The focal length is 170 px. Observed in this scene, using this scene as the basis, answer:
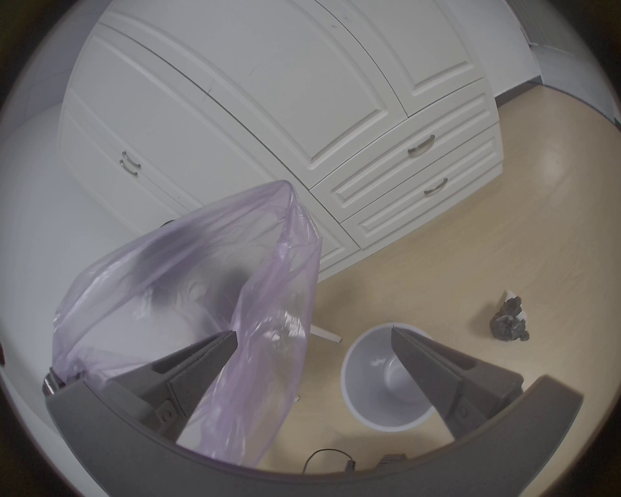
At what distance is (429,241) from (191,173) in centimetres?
94.6

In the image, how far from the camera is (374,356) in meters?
0.403

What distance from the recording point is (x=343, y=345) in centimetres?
61.6

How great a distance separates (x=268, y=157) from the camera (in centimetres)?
47.2

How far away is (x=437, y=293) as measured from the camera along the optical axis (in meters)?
0.485

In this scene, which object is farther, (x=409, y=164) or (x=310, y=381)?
(x=310, y=381)

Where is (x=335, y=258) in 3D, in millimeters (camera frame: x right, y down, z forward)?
(120, 43, 787)

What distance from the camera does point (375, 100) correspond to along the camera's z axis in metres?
0.358

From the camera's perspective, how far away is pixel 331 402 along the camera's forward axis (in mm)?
490

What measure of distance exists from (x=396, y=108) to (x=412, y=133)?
94 mm

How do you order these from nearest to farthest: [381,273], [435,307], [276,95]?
[276,95] < [435,307] < [381,273]

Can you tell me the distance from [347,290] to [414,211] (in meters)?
0.454

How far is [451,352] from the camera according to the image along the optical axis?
2.07 inches

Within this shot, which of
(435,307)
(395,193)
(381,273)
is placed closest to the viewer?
(435,307)

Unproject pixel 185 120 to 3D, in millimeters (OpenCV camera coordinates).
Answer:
(-383, -394, 358)

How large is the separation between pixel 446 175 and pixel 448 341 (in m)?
0.573

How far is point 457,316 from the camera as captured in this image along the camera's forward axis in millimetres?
395

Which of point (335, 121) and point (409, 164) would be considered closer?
point (335, 121)

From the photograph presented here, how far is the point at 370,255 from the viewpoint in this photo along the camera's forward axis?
31.23 inches

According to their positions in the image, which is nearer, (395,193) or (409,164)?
(409,164)

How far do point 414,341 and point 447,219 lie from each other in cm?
76.2

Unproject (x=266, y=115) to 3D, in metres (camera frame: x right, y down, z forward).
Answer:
(-0.123, -0.376, 0.385)

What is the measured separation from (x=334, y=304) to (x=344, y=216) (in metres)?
0.417
